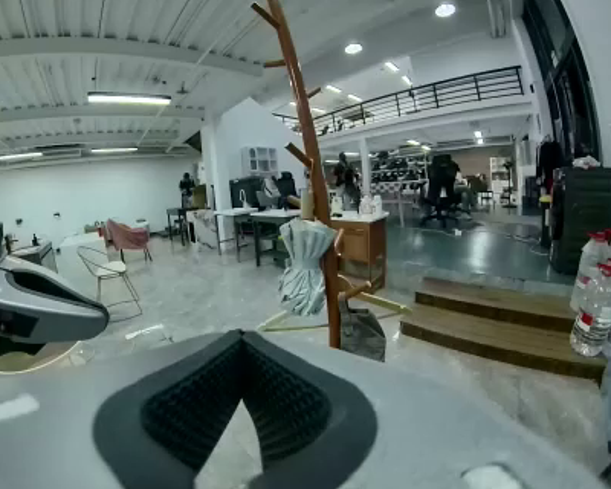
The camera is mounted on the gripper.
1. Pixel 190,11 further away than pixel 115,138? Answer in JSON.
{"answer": false}
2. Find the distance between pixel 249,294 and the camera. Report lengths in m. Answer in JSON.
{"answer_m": 2.35}
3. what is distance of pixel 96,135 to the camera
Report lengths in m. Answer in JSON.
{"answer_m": 3.14}
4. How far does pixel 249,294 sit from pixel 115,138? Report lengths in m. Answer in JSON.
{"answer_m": 4.34}
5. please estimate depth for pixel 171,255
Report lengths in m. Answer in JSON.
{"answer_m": 3.74}
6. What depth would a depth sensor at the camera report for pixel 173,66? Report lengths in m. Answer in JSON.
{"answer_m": 2.05}
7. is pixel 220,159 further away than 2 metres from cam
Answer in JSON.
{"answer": true}
